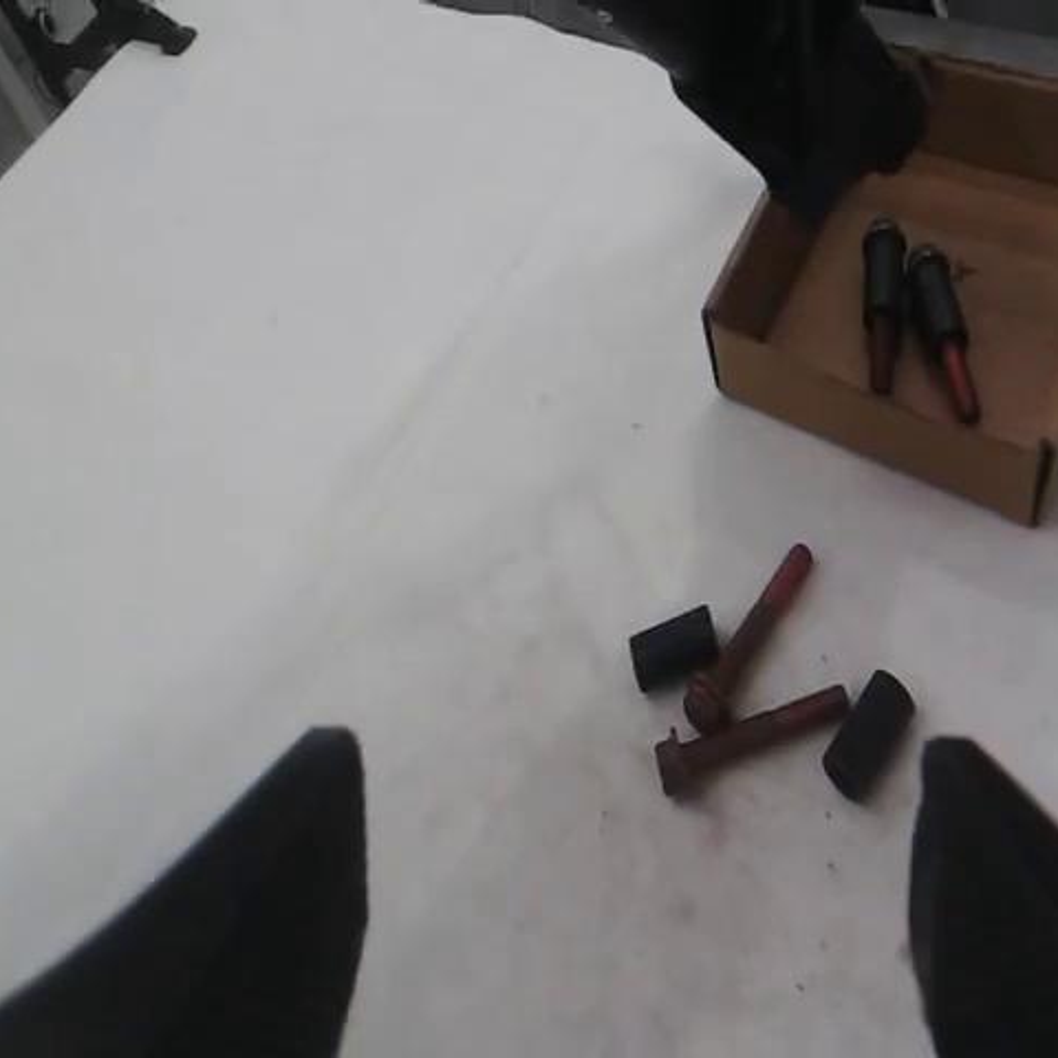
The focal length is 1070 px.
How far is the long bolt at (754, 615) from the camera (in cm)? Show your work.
True span ~ 7.5 cm
Edges: (694, 727), (793, 545)
Span in pixels = sqrt((793 - 694)**2 + (727 - 545)**2) = 207 px
Distance from the camera = focal length * true span / span in pixels = 1070 * 7.5 / 207 = 38.8 cm
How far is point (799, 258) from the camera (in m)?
0.458
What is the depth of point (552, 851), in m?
0.344
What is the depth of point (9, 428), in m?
0.514
